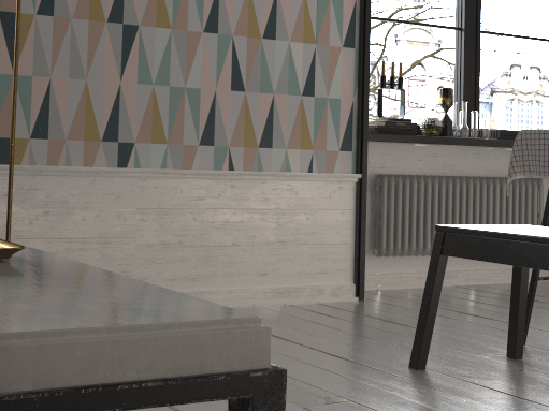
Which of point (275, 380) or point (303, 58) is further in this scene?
point (303, 58)

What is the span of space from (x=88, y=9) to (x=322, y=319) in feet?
5.23

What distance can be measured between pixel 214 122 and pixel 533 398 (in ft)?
6.23

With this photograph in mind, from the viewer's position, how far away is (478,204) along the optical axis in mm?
5222

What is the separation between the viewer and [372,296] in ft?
15.5

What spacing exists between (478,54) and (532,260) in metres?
2.70

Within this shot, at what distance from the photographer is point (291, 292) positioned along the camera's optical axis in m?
4.37

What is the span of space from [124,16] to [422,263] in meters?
2.21

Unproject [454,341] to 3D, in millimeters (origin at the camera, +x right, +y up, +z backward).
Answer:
(661, -496, -3606)

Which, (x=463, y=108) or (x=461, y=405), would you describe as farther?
(x=463, y=108)

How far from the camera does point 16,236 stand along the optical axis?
12.1 feet

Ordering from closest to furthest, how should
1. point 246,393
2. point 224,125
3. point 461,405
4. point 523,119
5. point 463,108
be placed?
point 246,393 < point 461,405 < point 224,125 < point 463,108 < point 523,119

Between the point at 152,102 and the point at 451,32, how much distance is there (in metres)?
43.7

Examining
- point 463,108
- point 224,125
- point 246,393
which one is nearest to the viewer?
point 246,393

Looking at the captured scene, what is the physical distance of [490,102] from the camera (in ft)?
156

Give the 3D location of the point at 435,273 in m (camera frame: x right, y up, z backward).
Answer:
(0.50, -0.21, -3.03)

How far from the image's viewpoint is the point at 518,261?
2.76m

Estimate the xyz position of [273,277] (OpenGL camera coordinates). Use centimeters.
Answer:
(-1, -32, -432)

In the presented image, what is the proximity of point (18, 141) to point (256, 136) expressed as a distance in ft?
3.56

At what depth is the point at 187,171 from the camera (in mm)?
4031

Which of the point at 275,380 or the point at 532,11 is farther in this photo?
the point at 532,11

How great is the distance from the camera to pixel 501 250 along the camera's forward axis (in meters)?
2.82

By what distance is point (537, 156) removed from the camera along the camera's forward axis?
3.43 metres
